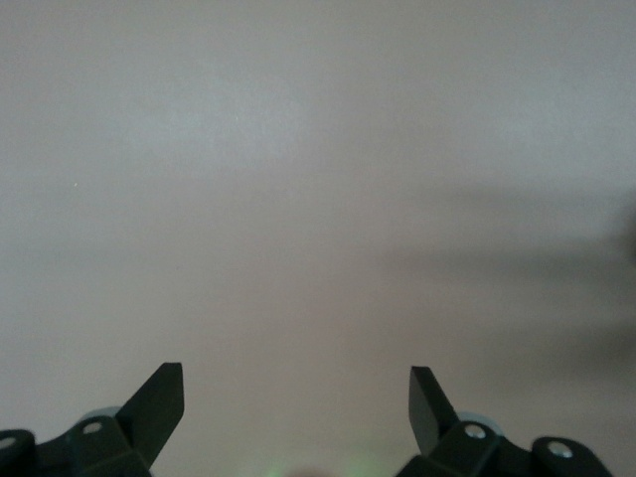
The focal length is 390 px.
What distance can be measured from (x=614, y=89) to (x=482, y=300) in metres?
0.343

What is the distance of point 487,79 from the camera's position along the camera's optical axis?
533 millimetres

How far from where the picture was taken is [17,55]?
57.6 cm

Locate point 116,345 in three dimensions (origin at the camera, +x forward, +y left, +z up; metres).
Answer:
(0.664, 0.355, -0.178)

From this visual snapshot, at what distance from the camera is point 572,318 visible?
59.0cm

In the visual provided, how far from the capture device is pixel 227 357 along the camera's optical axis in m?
0.652

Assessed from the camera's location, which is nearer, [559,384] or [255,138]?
[255,138]

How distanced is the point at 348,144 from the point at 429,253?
20.6cm

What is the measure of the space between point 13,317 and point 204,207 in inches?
16.07

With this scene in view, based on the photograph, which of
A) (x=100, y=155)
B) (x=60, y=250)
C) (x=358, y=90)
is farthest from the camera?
(x=60, y=250)

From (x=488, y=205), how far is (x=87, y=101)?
62.4 cm

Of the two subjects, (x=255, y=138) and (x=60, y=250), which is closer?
(x=255, y=138)

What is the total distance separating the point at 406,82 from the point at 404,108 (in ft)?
0.115

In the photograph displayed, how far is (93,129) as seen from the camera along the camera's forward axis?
59.1 centimetres

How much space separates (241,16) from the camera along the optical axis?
54.1 centimetres

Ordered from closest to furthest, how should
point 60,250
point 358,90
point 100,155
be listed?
point 358,90, point 100,155, point 60,250

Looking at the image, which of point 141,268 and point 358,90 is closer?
point 358,90

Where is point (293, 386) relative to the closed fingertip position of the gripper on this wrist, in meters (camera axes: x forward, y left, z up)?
(0.489, 0.036, -0.181)

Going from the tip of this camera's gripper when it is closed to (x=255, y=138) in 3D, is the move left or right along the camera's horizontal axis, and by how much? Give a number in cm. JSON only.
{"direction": "left", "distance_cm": 8.7}

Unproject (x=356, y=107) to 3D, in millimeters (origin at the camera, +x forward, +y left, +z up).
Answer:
(555, -51, 195)

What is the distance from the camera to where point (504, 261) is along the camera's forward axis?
58.2cm

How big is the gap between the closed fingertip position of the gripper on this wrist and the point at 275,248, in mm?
450

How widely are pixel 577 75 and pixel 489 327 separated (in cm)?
38.2

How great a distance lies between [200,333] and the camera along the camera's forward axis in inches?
25.47

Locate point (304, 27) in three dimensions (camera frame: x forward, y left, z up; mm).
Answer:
(538, 23, 303)

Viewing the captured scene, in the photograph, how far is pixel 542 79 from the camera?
1.731ft

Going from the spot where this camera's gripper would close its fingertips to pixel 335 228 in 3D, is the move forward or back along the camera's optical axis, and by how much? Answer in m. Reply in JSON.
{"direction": "forward", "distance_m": 0.428}
